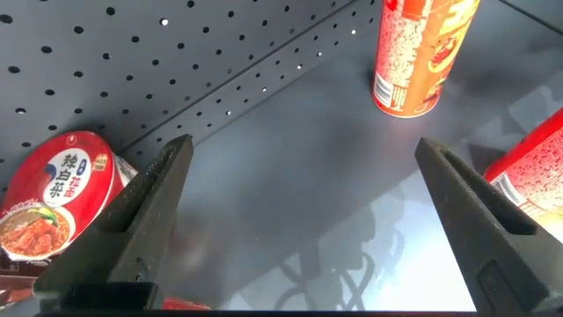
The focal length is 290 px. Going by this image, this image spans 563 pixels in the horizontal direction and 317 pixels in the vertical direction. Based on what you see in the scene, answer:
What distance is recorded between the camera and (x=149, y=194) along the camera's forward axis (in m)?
0.09

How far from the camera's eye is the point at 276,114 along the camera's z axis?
323mm

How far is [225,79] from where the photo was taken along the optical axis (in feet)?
0.94

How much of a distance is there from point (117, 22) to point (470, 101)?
32.4 cm

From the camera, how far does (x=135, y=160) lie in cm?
29.9

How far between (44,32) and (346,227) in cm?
26.5

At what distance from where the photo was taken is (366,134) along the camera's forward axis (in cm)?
29.2

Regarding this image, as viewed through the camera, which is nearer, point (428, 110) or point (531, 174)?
point (531, 174)

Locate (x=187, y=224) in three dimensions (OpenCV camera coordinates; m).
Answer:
(-0.091, 0.061, 0.291)

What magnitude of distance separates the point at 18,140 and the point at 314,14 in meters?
0.28

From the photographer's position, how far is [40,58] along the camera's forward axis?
19.3cm

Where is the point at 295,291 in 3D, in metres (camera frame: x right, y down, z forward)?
(0.014, 0.109, 0.245)

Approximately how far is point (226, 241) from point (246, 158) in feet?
0.29

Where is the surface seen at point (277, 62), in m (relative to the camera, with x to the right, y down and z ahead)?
(-0.001, -0.108, 0.308)

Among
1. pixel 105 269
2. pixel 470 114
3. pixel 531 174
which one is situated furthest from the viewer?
pixel 470 114

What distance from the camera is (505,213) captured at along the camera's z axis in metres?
0.09

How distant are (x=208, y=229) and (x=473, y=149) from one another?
26.6cm

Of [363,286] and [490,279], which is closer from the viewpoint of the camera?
[490,279]

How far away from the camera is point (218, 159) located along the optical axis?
31.4 cm

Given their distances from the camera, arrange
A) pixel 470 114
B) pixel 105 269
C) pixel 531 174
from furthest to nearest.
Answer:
1. pixel 470 114
2. pixel 531 174
3. pixel 105 269

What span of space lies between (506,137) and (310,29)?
217mm

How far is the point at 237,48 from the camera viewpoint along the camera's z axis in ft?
0.88
